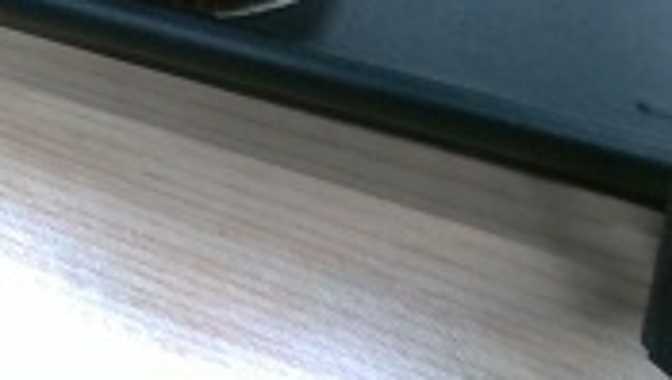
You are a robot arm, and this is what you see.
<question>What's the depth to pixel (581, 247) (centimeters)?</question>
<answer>Along the camera's viewing axis, pixel (581, 247) is 13.2 cm out.</answer>
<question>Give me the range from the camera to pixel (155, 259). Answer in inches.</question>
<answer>In this image, the depth of pixel (155, 259) is roughly 4.7 in.</answer>
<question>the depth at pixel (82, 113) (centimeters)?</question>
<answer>Relative to the camera, pixel (82, 113) sits at a depth of 13.2 cm.</answer>
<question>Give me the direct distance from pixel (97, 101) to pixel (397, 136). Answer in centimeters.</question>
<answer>The estimated distance from pixel (397, 136) to pixel (97, 101) is 4.9 cm.</answer>
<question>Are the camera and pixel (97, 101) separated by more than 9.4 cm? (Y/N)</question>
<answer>Y.</answer>
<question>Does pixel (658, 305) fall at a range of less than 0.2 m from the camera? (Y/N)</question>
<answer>Y.</answer>
